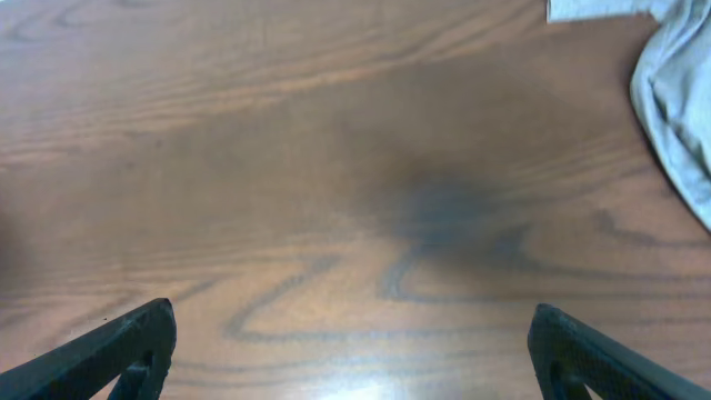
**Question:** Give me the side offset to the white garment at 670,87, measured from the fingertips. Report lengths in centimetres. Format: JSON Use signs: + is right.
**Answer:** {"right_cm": 24.4}

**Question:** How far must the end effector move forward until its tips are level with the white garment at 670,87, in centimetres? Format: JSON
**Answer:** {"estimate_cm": 21.7}

